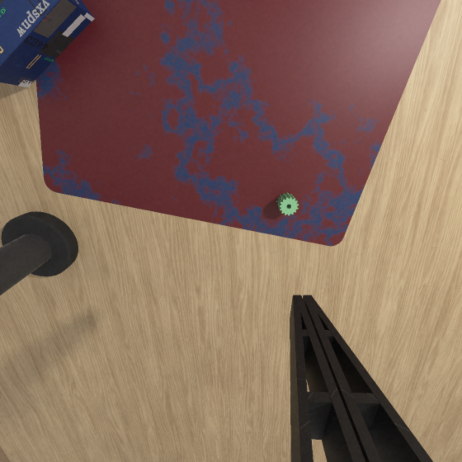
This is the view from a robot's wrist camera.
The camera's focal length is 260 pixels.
**How much more forward travel do the fingers need to be level with the gear? Answer in centimeters.**
18.7

**Tell me whether the box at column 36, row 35 is left or right of the end effector.**
left

**For the box, give the up-or-down offset from the gripper's boresight in the wrist image. Answer in centimeters.**
up by 15.4

**Does the TCP fall short of the box after 7.5 cm along its heading? True or false?**
True

